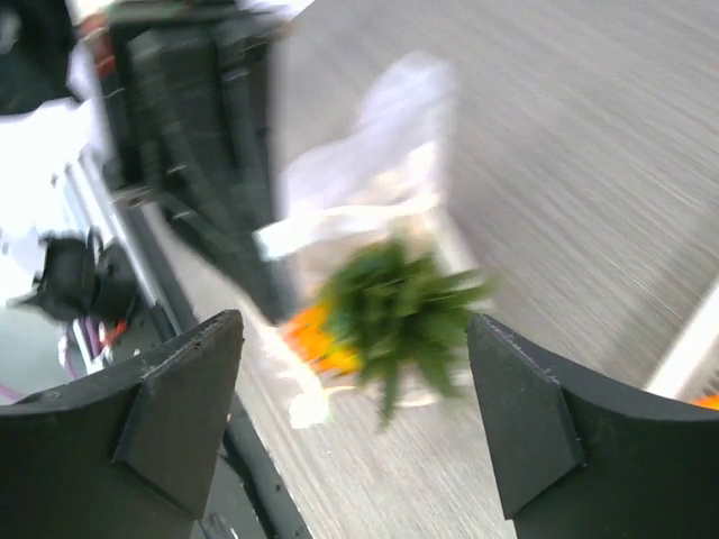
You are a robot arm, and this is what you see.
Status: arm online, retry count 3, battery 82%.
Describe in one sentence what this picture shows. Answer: A blurry view from above a grey tabletop shows two dark gripper fingers in the foreground, a bunch of green leaves with something orange in a whitish container or wrapping, and a black mechanical device reaching in from the upper left.
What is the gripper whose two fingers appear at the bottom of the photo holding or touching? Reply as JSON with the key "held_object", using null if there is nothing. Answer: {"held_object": null}
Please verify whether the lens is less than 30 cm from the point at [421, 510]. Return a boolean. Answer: False
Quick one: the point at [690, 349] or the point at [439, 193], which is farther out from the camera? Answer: The point at [439, 193].
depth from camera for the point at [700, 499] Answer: 5 cm.
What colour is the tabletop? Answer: Grey
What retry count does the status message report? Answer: 3
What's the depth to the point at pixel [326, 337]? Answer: 25 cm.
